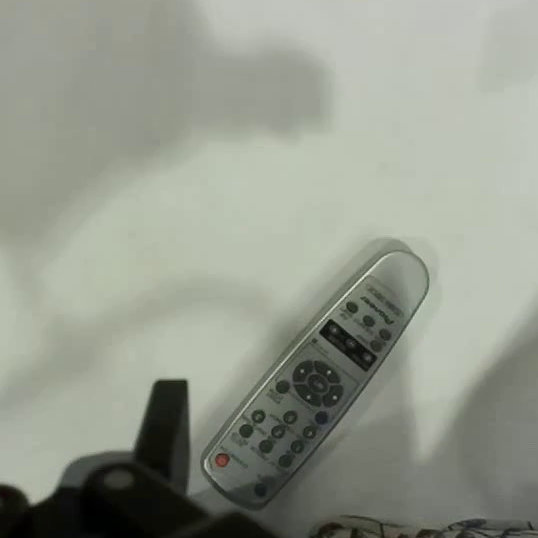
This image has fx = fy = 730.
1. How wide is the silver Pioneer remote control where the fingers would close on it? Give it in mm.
Edge to edge, the silver Pioneer remote control spans 47 mm.
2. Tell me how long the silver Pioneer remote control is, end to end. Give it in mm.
In real life, the silver Pioneer remote control is about 169 mm long.
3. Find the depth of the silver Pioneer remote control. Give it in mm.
The silver Pioneer remote control has a depth from the camera of 395 mm.
